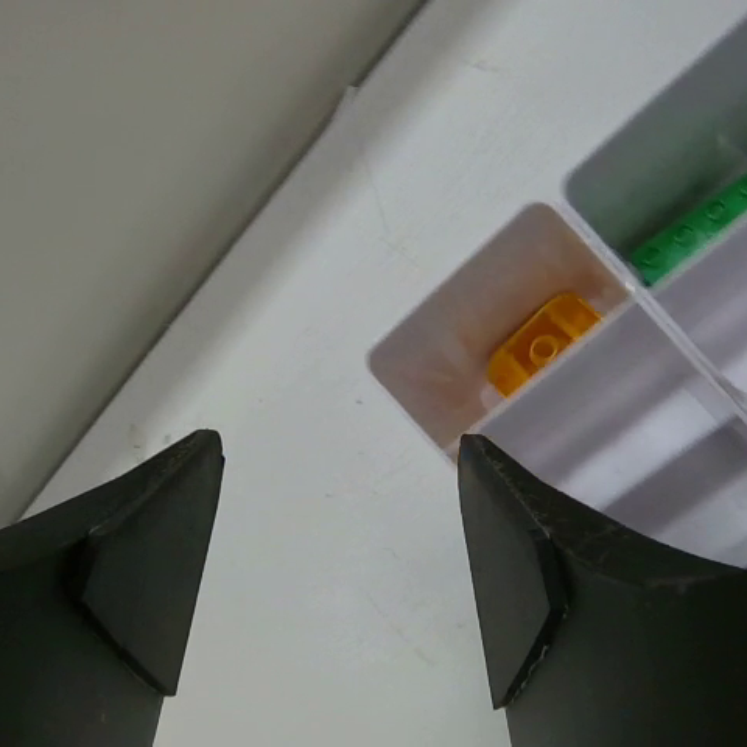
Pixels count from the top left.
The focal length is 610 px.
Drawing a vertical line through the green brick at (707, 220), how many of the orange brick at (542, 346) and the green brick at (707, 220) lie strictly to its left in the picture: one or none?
One.

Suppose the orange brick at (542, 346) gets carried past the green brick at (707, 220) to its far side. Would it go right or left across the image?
Right.

